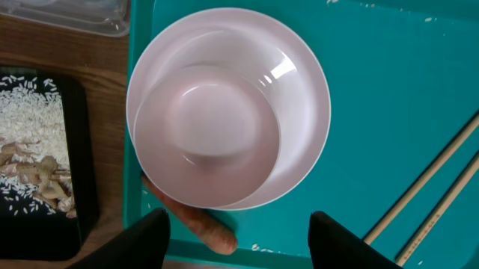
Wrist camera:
If this image were split down the middle into two tiles, which tile would hold the part of the teal tray at (394, 47), right or left? -> right
Trimming one side off the image so that the part of the teal tray at (394, 47) is cut out, which side goes, the right or left? -> right
